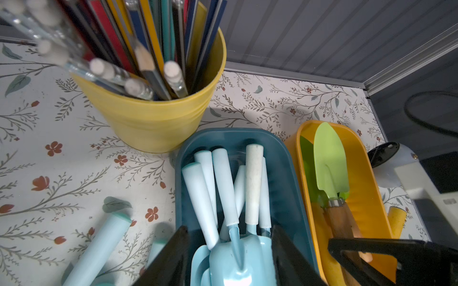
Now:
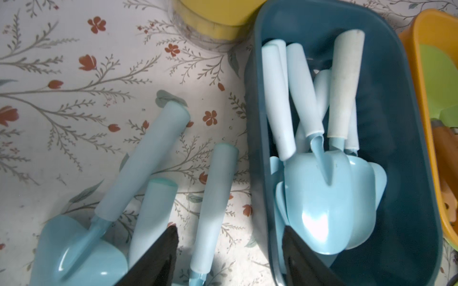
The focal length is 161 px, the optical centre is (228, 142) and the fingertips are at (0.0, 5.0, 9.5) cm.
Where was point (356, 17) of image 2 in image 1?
[256, 134]
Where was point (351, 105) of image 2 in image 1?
[257, 199]
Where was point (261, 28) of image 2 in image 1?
[184, 152]
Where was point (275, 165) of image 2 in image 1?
[204, 252]
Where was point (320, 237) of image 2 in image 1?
out of view
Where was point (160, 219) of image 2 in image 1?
out of view
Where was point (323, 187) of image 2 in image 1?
[237, 273]
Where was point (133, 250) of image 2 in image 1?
out of view
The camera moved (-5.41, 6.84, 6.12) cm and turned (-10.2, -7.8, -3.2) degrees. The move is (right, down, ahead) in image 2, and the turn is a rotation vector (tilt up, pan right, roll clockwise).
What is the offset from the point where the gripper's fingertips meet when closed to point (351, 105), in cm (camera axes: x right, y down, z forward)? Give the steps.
Same point in image 1: (257, 199)
Lens distortion: small
With the camera's turn undone = (257, 199) rotated by (10.2, 7.8, 3.2) degrees = (276, 172)
Parallax in x = 276 - 351 = -75 px
Pixels from centre = 276 - 228 = 48 px
Depth = (focal length · move right - pixels from centre · move ahead) / parallax = (161 · (-5.41) - 48 · 6.12) / (-75) = (-871.01 - 293.76) / (-75) = -1164.77 / (-75) = 15.5 cm
Right of the camera ≈ 11.8 cm
Down from the camera ≈ -3.4 cm
From the fingertips = (right, down, depth) - fingertips = (11.8, -3.4, 15.5) - (0.0, 5.0, 9.5) = (11.8, -8.4, 6.0) cm
If I closed now, would that point be between the fingertips? no
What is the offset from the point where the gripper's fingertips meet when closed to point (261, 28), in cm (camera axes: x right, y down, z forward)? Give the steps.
Same point in image 1: (184, 152)
Lens distortion: small
With the camera's turn undone = (184, 152) rotated by (10.2, 7.8, 3.2) degrees = (207, 122)
Parallax in y = 122 - 28 = 94 px
Pixels from centre = 122 - 142 = -20 px
Depth = (focal length · move down - pixels from centre · move ahead) / parallax = (161 · 6.84 - (-20) · 6.12) / 94 = (1101.24 - (-122.4)) / 94 = 1223.64 / 94 = 13.0 cm
Right of the camera ≈ 2.6 cm
Down from the camera ≈ -8.7 cm
From the fingertips = (right, down, depth) - fingertips = (2.6, -8.7, 13.0) - (0.0, 5.0, 9.5) = (2.6, -13.7, 3.5) cm
If I closed now, would that point be between the fingertips? no
